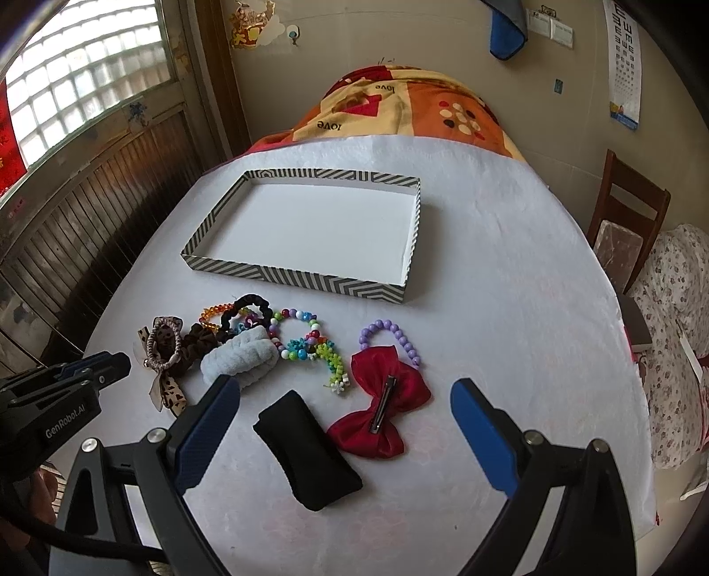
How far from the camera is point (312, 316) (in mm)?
299

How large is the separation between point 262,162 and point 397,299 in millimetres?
417

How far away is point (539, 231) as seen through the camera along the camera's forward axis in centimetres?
38.0

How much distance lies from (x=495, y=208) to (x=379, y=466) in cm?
44.7

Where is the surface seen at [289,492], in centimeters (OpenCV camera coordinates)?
(-4.8, 17.1, 19.8)

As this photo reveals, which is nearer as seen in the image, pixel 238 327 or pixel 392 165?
pixel 238 327

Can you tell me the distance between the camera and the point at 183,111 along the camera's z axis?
20.28 inches

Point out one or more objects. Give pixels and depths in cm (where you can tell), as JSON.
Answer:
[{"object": "patterned blanket", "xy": [399, 111], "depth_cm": 49.3}, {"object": "wooden chair", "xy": [629, 213]}, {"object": "leopard bow", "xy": [169, 390], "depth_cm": 23.4}, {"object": "red bow clip", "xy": [386, 405], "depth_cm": 22.6}, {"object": "black pouch", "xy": [308, 457], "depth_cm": 19.0}, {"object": "striped box lid", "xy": [208, 262], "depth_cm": 34.8}]

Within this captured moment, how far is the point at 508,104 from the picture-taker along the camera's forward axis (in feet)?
1.737

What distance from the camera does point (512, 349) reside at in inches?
10.42

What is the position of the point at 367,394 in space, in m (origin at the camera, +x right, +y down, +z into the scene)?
(0.024, 0.088, 0.252)

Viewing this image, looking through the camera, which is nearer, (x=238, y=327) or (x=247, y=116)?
(x=238, y=327)

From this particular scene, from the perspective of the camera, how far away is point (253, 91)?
0.658 metres

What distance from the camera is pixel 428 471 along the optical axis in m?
0.202

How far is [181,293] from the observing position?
35.0cm

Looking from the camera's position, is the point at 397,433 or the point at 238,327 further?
the point at 238,327

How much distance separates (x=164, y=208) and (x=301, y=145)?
0.398 meters

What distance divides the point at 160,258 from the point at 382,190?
16.20 inches
